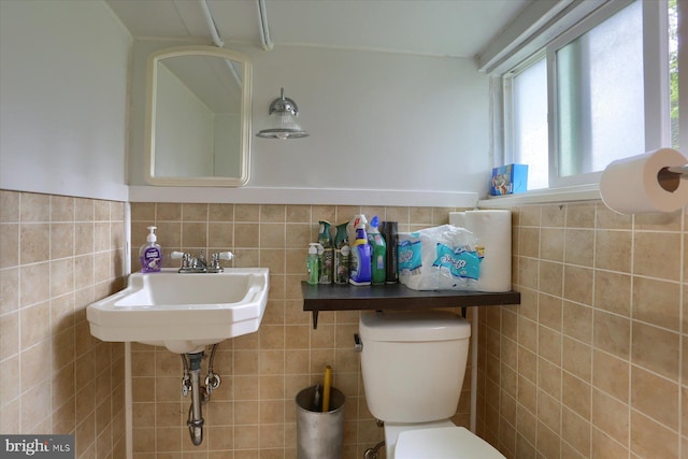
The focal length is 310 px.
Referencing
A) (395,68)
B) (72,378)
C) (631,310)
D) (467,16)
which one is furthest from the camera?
(395,68)

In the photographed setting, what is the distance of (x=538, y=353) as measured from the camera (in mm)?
1112

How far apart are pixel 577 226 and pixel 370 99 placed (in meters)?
1.00

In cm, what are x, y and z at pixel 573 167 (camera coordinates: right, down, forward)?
(88, -24, 117)

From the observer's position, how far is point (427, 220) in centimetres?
148

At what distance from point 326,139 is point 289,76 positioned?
332 millimetres

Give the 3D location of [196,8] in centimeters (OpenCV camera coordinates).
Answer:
(-59, -89, 123)

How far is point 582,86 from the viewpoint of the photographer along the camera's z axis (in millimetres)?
1138

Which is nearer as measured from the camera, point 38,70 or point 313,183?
point 38,70

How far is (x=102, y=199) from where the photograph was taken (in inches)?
46.8

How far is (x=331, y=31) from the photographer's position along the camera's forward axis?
134cm

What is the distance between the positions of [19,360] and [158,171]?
2.73 feet

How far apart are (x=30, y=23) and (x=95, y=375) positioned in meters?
1.16

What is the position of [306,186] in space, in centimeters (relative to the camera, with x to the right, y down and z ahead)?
(-17, -20, 143)

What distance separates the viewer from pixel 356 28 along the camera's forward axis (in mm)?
1313

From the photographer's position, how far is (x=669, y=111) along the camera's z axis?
2.73 ft

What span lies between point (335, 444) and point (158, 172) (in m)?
1.42

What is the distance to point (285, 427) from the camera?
1426 mm

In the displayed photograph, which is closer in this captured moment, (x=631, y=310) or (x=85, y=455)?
(x=631, y=310)

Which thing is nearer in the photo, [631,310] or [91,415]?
[631,310]

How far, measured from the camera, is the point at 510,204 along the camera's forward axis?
1.28 meters

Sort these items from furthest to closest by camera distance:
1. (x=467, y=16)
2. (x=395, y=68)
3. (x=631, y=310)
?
(x=395, y=68) → (x=467, y=16) → (x=631, y=310)

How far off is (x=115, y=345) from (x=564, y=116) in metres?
2.06
